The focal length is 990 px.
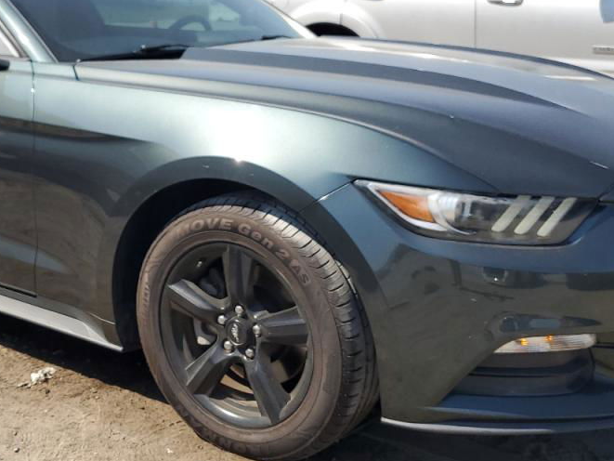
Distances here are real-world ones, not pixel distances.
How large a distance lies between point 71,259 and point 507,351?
1457mm

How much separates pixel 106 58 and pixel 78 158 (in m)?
0.48

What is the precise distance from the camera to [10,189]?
339 centimetres

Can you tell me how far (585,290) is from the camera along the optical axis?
268 centimetres

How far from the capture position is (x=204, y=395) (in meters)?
3.13

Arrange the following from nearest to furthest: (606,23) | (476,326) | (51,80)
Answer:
(476,326), (51,80), (606,23)

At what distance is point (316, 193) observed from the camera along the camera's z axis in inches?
109

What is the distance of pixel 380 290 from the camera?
2.70 metres

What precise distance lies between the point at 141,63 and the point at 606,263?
1.68 metres

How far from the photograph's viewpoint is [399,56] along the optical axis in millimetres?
3698

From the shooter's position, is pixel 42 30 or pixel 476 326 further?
pixel 42 30

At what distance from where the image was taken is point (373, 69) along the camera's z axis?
338 centimetres

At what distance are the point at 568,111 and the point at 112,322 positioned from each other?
1.59m

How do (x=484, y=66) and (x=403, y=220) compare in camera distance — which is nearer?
(x=403, y=220)

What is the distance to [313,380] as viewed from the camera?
2846 mm

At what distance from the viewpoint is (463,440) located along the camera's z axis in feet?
11.1

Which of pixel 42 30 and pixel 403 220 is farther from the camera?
pixel 42 30

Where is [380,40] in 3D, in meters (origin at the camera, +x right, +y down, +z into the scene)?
(0.30, -0.79, 4.16)

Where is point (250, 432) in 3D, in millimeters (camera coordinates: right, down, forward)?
(-173, 610, 3033)

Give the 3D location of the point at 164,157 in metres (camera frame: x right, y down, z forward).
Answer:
(-0.44, -0.22, 3.02)

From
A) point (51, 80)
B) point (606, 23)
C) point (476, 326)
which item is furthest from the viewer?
point (606, 23)

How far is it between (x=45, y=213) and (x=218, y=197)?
27.8 inches

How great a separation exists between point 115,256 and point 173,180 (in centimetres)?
36
